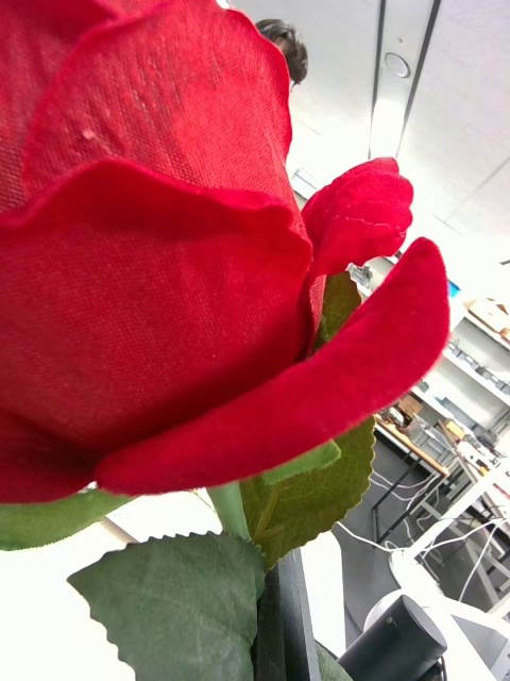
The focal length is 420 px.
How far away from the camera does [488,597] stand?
2724 millimetres

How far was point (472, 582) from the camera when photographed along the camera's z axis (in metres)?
2.832

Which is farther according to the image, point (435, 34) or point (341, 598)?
point (435, 34)

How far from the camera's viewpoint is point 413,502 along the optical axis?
3.501m

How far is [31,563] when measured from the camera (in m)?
0.440

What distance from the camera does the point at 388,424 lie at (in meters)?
2.857

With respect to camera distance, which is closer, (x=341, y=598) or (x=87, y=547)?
(x=87, y=547)

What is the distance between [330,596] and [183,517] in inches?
12.27

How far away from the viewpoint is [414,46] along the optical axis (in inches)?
105.10

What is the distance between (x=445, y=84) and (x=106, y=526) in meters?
3.314

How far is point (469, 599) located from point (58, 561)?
311.0 cm

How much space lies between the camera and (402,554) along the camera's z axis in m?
2.730

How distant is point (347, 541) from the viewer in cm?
261.8

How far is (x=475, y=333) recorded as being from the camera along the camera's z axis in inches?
170.39

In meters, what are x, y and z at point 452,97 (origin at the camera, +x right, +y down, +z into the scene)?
(1.363, -1.664, 2.817)

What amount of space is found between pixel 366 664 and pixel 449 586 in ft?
10.524

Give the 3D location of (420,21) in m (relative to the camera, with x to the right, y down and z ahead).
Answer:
(1.015, -1.933, 2.496)

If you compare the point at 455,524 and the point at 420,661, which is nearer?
the point at 420,661

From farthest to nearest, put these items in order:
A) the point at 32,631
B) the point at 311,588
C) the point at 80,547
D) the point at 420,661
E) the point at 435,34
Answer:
the point at 435,34
the point at 311,588
the point at 80,547
the point at 32,631
the point at 420,661

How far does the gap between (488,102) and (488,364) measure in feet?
8.408

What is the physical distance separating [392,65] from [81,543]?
3.501 m

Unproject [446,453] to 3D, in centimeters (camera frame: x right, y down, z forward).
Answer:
(165.9, 96.9, 354.3)

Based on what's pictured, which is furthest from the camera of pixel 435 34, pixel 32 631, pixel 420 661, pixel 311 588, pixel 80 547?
pixel 435 34
